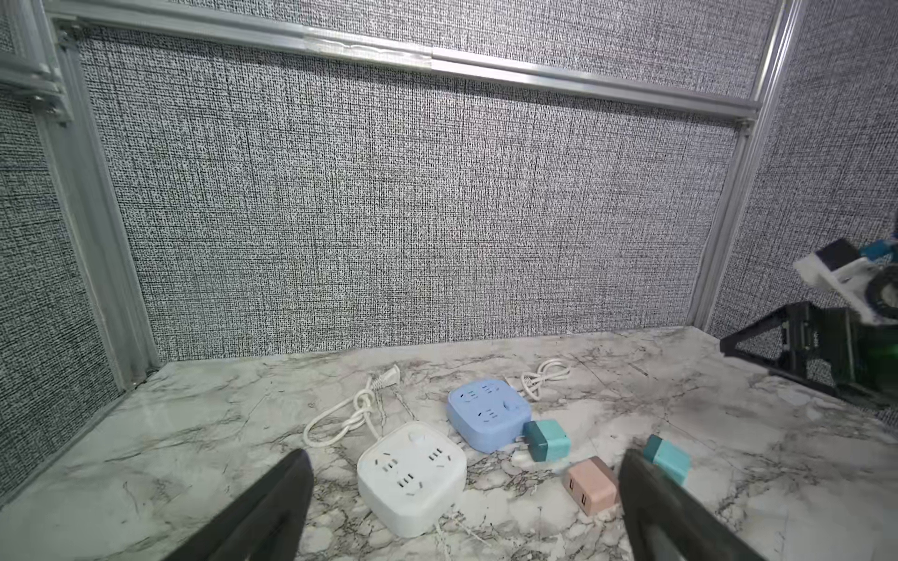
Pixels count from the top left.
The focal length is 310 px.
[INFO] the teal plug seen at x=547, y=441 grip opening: 4.8 centimetres.
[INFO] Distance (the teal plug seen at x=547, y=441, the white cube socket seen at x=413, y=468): 16.1 centimetres.
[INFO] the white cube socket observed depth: 32.8 centimetres.
